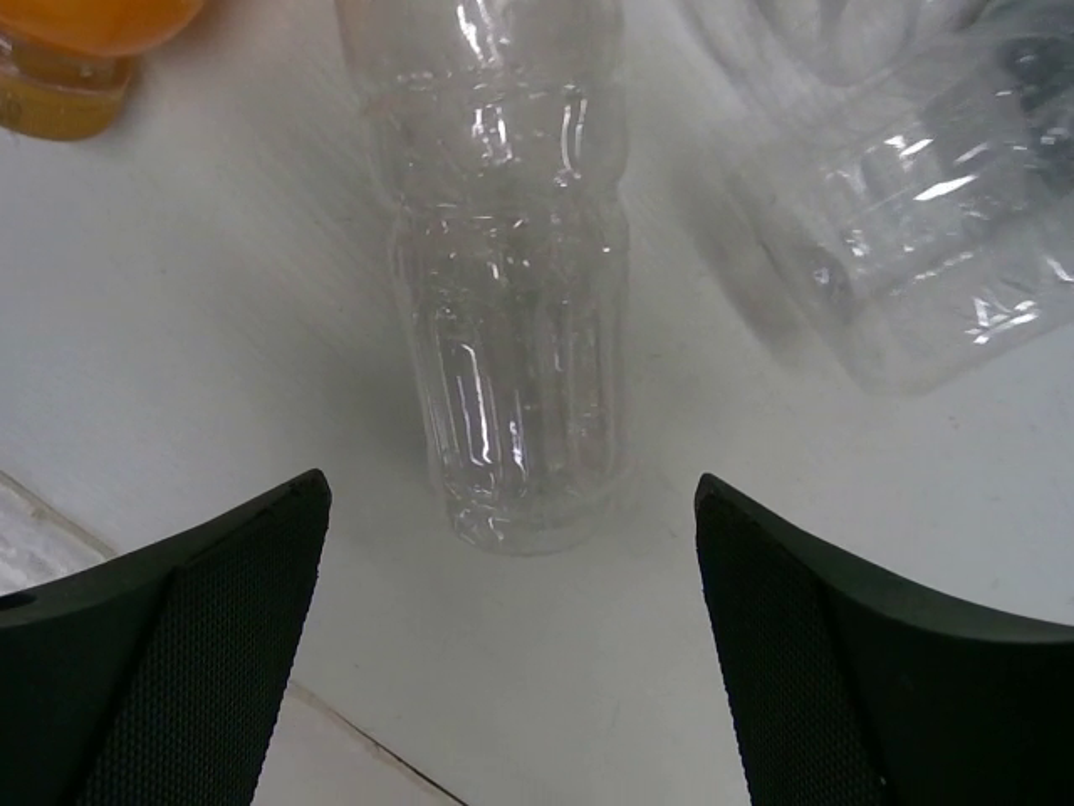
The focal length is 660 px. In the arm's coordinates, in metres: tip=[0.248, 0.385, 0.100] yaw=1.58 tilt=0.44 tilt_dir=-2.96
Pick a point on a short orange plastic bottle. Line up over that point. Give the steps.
Short orange plastic bottle: at (69, 51)
Where the gripper would land: (538, 356)
Error right in the picture ~ -0.111 m
Error up in the picture ~ 0.089 m
Picture right, in the arm's axes = (cos(yaw), sin(yaw)) = (cos(1.58), sin(1.58)) = (-0.009, 1.000)
Picture up, in the arm's axes = (-sin(yaw), cos(yaw)) = (-1.000, -0.009)
Move = error right * picture right + error up * picture up = -0.111 * (-0.009, 1.000) + 0.089 * (-1.000, -0.009) = (-0.088, -0.112) m
Goal = tip + move = (0.248, 0.385) + (-0.088, -0.112) = (0.160, 0.273) m
Length of the move = sqrt((-0.088)**2 + (-0.112)**2) = 0.142 m
Lined up before the move (within 0.02 m)? 0.142 >= 0.02, so no
